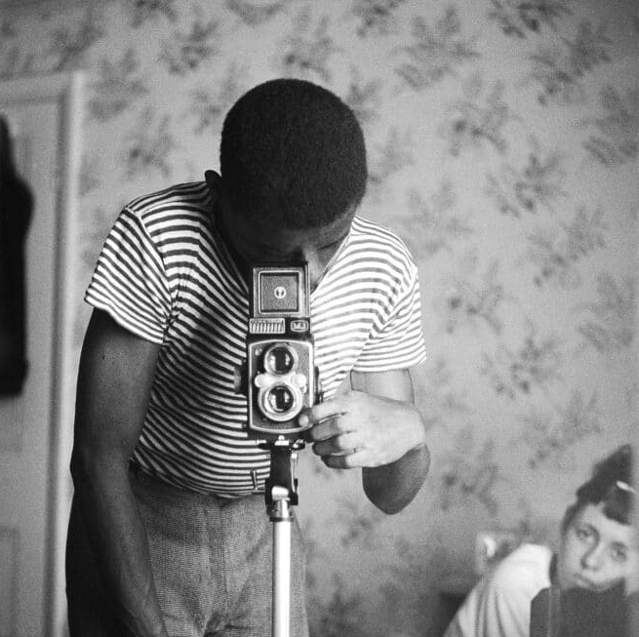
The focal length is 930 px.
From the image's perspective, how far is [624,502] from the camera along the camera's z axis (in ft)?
2.63

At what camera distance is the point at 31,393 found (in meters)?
0.83

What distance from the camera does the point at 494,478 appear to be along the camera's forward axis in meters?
0.86

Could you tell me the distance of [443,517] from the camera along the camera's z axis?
33.9 inches

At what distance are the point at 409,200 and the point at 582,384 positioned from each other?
0.74 ft

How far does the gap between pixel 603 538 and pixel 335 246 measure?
14.0 inches

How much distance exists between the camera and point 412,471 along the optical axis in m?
0.84

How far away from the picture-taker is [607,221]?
0.82 m

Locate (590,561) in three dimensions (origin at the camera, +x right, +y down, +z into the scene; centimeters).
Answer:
(24, 22, 83)

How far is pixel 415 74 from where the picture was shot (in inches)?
35.1

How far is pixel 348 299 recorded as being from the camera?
2.70 ft

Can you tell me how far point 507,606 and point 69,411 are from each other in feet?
1.45

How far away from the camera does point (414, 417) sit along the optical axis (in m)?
0.83

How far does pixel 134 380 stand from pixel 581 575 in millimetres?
438

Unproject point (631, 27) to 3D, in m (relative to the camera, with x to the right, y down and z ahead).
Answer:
(0.27, -0.25, 0.83)

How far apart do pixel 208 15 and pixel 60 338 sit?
1.15 feet

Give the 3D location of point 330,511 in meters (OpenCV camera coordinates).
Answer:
(0.01, 0.17, 0.82)

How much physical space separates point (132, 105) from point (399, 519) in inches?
19.1
